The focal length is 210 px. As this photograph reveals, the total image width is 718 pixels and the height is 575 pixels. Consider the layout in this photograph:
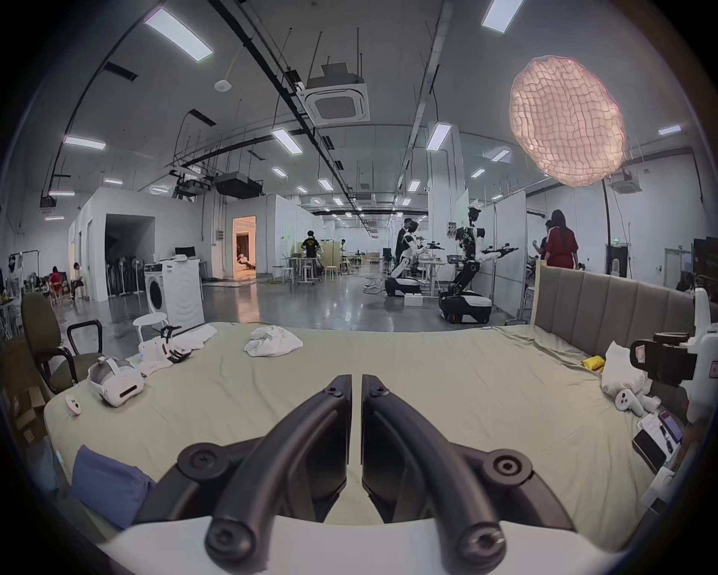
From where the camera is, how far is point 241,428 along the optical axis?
1.188 ft

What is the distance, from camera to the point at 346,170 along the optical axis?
22.688 feet

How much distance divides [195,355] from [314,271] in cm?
565.3

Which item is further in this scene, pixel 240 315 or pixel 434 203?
pixel 434 203

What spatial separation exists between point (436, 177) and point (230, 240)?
700.9 cm

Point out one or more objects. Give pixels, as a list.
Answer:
- white headset (115, 383)
- blue folded cloth (108, 483)

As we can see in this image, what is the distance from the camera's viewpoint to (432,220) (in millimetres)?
5536

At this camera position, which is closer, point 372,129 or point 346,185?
point 372,129

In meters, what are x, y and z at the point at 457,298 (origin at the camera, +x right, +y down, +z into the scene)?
(1.235, 0.126, 2.494)

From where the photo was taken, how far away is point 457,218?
423.0cm

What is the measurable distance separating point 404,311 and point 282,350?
2577mm

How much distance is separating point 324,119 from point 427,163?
385.0 cm

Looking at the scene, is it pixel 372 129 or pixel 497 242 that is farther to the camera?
pixel 372 129

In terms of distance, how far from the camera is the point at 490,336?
0.888m

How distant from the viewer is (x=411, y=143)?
5.000 metres

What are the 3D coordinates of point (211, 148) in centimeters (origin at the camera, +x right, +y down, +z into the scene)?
(-439.6, -415.0, 434.0)

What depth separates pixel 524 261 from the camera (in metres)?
2.185

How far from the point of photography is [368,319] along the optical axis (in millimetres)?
2831
